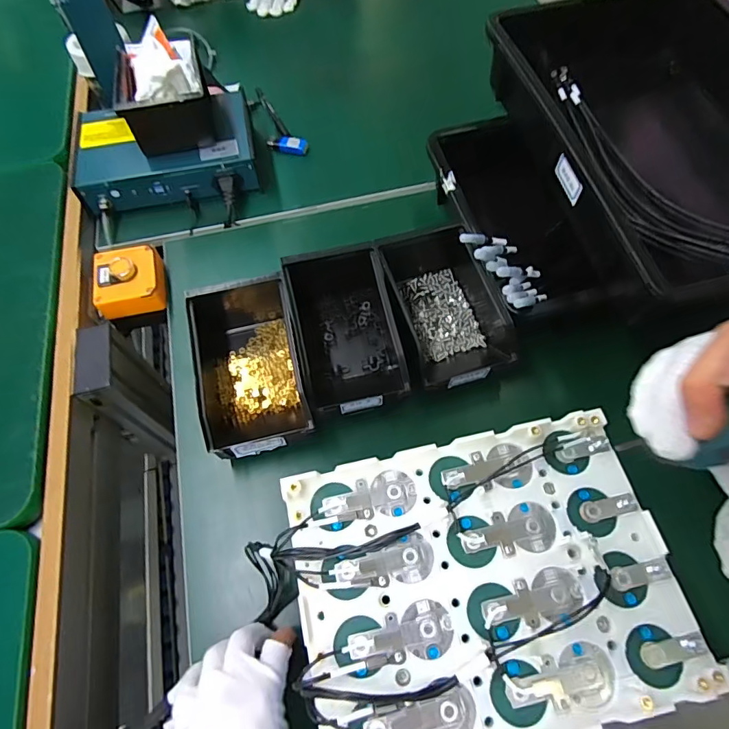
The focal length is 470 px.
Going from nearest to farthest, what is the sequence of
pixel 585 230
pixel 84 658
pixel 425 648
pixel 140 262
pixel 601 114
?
pixel 425 648 → pixel 84 658 → pixel 585 230 → pixel 140 262 → pixel 601 114

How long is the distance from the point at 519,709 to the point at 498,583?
0.215 feet

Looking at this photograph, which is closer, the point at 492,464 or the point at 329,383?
the point at 492,464

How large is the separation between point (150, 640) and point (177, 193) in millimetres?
657

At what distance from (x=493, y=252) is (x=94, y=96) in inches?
26.44

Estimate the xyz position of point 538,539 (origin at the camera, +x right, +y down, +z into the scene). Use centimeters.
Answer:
(11.5, 11.5, 31.1)

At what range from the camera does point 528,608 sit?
0.291m

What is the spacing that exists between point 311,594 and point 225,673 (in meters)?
0.117

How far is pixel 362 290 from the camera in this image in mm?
573

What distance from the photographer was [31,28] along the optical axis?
4.543ft

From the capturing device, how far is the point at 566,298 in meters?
0.507

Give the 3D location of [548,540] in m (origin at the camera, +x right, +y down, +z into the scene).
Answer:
(0.121, 0.116, 0.311)

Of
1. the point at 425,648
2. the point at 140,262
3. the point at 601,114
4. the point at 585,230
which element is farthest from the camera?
the point at 601,114

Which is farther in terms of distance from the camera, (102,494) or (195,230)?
(195,230)

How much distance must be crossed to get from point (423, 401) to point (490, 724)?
0.293 meters

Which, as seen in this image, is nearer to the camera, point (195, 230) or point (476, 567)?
point (476, 567)

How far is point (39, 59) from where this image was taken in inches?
56.18

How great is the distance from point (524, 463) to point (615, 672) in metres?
0.129

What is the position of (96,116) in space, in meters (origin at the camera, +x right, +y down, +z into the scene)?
(-0.377, -0.349, 0.661)

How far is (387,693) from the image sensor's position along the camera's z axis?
0.885 feet

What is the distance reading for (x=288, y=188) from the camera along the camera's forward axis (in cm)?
66.9

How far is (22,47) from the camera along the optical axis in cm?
140.4

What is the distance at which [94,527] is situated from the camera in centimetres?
47.7
